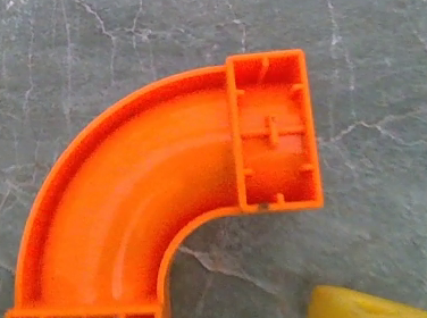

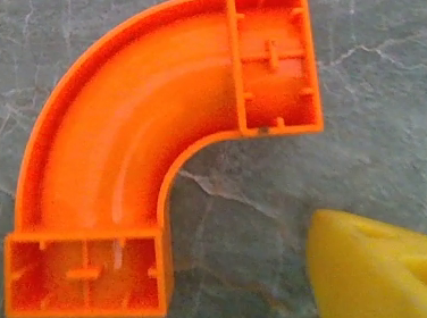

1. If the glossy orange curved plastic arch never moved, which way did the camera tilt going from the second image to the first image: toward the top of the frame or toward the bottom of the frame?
toward the top of the frame
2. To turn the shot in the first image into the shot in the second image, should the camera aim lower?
yes
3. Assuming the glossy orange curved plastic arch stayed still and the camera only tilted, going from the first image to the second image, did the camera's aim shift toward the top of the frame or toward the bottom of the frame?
toward the bottom of the frame
